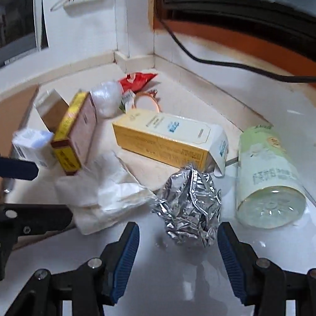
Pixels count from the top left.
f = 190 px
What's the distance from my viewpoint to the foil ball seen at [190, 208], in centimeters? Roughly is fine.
14 centimeters
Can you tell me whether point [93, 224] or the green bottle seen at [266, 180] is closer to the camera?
The green bottle seen at [266, 180]
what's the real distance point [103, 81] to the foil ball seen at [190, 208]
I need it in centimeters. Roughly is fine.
42 centimeters
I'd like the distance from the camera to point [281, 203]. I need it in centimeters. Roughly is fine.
13 centimeters
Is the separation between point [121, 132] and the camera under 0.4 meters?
Yes
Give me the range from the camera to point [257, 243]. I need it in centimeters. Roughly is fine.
15 centimeters
